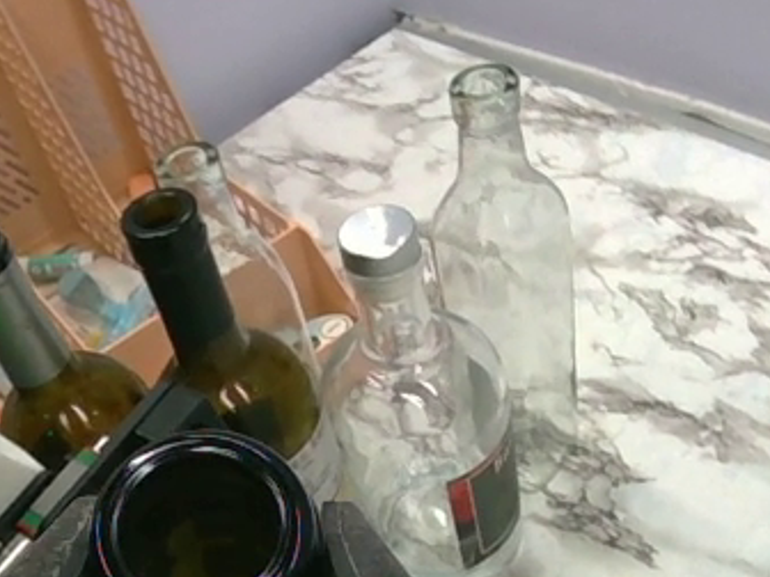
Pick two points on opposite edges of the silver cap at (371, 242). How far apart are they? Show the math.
Actual size ≈ 3.1 cm
Endpoints: (341, 249), (415, 234)
Size in pixels = √((415 - 341)² + (249 - 234)²) = 76 px
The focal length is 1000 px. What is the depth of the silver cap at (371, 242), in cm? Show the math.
Distance from the camera = focal length · actual size / size in pixels = 1000 · 3.1 / 76 = 40.8 cm
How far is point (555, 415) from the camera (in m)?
0.560
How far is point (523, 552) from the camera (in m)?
0.560
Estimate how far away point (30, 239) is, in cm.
84.0
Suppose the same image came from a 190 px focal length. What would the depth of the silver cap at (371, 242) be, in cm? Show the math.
Distance from the camera = focal length · actual size / size in pixels = 190 · 3.1 / 76 = 7.8 cm
